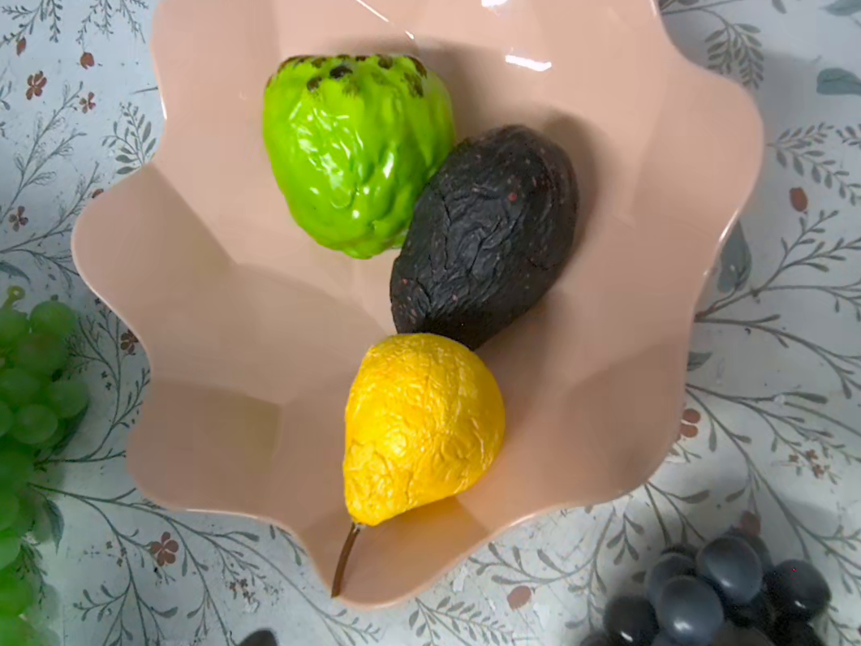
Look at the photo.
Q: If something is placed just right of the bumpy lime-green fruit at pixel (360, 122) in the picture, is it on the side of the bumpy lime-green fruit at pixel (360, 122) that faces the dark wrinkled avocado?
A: Yes
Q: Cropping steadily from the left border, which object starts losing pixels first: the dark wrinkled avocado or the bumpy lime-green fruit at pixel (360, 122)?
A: The bumpy lime-green fruit
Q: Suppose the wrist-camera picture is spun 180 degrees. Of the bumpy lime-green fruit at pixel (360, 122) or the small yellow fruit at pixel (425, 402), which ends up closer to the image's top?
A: The small yellow fruit
